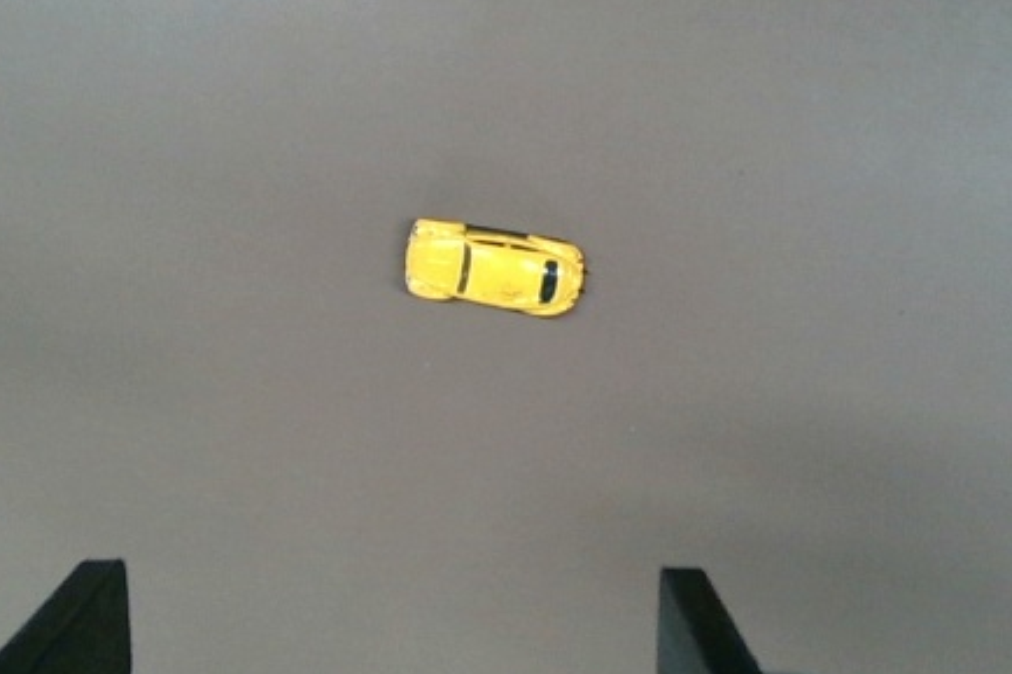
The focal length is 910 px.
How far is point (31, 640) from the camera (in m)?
0.122
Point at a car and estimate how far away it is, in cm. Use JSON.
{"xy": [493, 267], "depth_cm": 52.0}
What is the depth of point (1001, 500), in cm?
54.9
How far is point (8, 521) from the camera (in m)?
0.609
